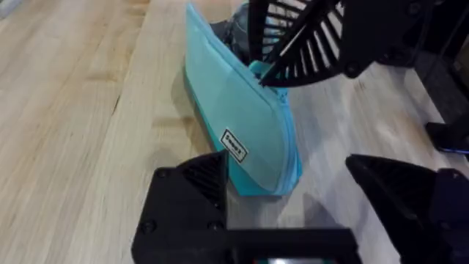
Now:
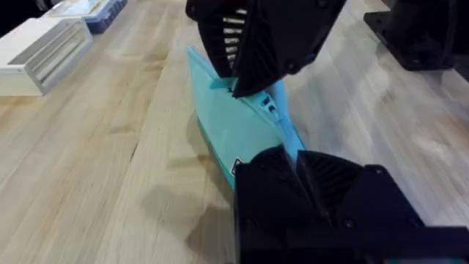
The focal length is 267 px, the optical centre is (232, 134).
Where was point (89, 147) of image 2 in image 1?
[65, 91]
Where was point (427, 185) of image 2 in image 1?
hidden
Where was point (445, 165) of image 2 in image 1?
[394, 153]
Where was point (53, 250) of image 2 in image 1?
[34, 196]
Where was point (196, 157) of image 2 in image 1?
[181, 118]
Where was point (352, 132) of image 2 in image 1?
[325, 114]
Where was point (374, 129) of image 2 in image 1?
[344, 114]
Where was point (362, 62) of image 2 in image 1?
hidden
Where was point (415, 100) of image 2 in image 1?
[380, 92]
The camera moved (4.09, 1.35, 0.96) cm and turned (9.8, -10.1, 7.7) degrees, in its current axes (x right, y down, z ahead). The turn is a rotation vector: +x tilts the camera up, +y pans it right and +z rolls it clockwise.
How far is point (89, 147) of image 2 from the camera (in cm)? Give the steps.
In image 1: (65, 91)
Lens distortion: small
Without the rotation = (65, 91) rotated by (-9.8, 10.1, -7.7) degrees = (124, 156)
Shift in x = 124 − 89 = 35 px
Pixels from centre = 124 − 232 = -108 px
Depth = (focal length × move right − pixels from centre × move ahead) ÷ shift = (267 × 4.09 − (-108) × 0.96) ÷ 35 = (1092.03 − (-103.68)) ÷ 35 = 1195.71 ÷ 35 = 34.2 cm
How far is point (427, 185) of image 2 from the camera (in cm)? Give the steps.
In image 1: hidden, so can't triangulate
Depth ≈ 26.5 cm
